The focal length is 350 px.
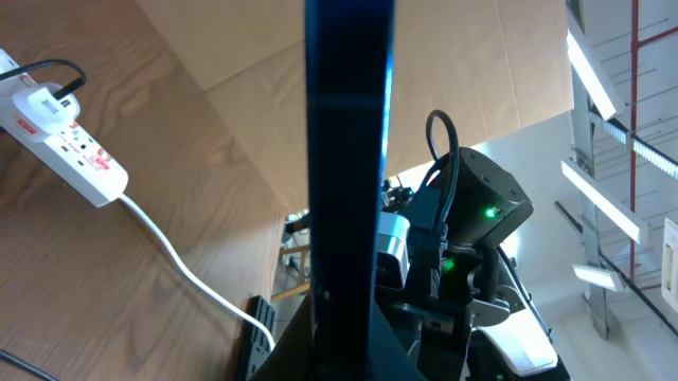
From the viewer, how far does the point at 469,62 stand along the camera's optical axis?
0.74 meters

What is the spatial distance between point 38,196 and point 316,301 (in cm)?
46.2

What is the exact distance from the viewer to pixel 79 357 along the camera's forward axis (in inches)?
14.16

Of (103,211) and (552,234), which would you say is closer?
(103,211)

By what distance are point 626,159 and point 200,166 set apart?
4.23m

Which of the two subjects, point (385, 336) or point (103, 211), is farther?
point (103, 211)

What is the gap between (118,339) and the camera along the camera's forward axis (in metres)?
0.41

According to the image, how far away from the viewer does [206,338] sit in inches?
21.12

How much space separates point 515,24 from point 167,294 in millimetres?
803

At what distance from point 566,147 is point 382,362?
4450 mm

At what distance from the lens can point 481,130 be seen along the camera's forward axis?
0.84 m

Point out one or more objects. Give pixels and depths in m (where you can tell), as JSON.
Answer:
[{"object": "phone", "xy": [350, 159], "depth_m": 0.052}, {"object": "socket", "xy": [64, 139], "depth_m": 0.406}, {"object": "white cord", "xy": [181, 266]}]

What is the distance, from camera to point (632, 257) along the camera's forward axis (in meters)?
3.93

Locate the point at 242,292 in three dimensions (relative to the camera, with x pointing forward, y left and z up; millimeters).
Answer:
(666, 192, -197)

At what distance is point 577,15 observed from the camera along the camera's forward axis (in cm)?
277.0

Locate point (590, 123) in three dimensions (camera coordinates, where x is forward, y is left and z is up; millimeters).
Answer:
(3416, -2497, 678)

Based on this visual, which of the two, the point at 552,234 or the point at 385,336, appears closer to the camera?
the point at 385,336

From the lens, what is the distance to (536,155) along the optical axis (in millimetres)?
3804
